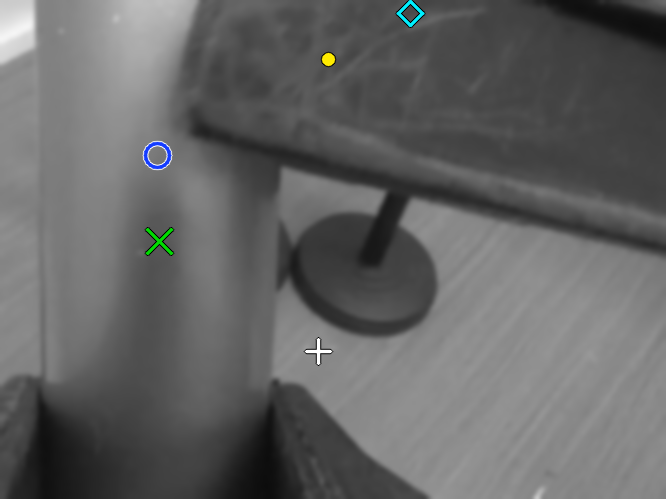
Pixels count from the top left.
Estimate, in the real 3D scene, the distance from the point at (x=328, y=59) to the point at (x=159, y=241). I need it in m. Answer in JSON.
{"estimate_m": 0.033}
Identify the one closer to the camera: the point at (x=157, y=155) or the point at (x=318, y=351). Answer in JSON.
{"estimate": "point at (x=157, y=155)"}
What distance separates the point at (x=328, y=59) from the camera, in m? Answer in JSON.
{"estimate_m": 0.089}
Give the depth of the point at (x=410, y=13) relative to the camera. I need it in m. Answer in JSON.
{"estimate_m": 0.091}
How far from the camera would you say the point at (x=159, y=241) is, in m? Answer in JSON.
{"estimate_m": 0.108}
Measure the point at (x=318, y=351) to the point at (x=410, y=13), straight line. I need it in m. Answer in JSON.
{"estimate_m": 0.560}
